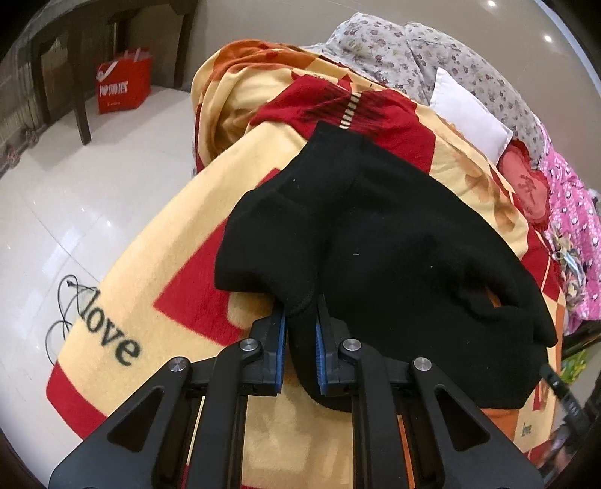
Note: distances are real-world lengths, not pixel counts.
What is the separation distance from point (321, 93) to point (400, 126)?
112 mm

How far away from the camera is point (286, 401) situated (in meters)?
0.11

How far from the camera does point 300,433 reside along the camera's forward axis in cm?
10.4

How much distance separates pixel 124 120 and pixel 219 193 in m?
1.31

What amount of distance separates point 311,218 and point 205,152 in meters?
0.33

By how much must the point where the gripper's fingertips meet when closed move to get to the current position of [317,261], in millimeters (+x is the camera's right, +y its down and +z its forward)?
(12, -26, 6)

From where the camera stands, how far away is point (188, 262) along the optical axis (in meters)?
0.14

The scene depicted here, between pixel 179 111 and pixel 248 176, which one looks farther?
pixel 179 111

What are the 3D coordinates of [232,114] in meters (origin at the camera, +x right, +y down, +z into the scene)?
(-0.111, -0.225, 0.337)

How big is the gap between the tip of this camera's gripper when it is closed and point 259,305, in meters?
0.03

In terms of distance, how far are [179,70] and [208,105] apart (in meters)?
1.36

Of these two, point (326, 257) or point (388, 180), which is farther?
point (388, 180)

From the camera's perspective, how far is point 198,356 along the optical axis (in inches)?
4.44

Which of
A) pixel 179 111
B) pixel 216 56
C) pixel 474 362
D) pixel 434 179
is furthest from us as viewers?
pixel 179 111

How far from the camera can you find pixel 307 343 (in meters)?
0.10

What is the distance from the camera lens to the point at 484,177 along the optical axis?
0.25 m

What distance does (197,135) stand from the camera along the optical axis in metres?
0.37

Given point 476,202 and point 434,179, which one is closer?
point 434,179

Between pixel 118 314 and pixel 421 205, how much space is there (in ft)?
0.88

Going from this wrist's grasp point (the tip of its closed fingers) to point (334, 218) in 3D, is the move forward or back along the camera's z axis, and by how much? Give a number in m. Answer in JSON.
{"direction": "forward", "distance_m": 0.041}

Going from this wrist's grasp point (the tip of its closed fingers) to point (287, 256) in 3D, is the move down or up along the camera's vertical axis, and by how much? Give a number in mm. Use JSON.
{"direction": "up", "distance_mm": 30}

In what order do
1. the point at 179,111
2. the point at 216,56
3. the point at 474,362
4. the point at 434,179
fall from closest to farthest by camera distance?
the point at 474,362, the point at 434,179, the point at 216,56, the point at 179,111

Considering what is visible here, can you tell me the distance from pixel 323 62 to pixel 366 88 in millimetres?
117

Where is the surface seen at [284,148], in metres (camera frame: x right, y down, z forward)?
(-0.014, -0.102, 0.227)

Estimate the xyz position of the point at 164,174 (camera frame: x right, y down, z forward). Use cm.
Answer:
(-53.0, -28.8, 78.5)

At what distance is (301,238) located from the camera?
13.5 cm

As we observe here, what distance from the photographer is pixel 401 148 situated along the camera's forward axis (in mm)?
264
